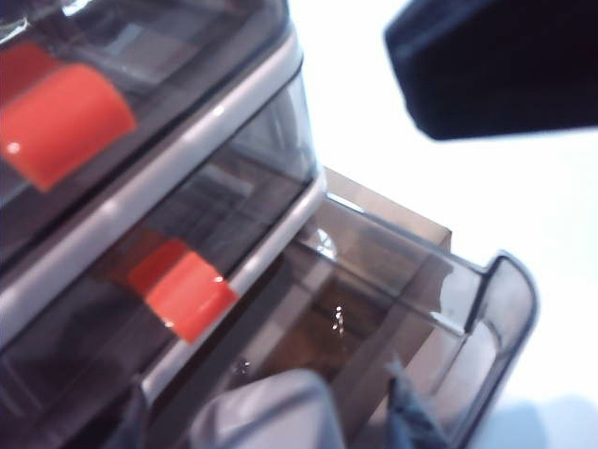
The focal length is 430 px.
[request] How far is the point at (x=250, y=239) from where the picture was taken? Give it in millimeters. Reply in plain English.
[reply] Estimated at 124 mm.
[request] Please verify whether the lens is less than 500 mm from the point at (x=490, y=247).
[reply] Yes.
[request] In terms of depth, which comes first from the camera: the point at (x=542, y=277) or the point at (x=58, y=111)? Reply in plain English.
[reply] That's the point at (x=58, y=111).
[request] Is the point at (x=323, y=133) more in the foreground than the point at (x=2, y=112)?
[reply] No.
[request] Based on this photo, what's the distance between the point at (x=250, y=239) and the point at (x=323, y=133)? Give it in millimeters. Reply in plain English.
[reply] 260 mm or so.
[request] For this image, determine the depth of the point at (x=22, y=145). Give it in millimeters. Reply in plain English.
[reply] That's 66 mm.
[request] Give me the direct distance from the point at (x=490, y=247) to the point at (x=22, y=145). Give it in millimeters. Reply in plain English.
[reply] Just about 267 mm.
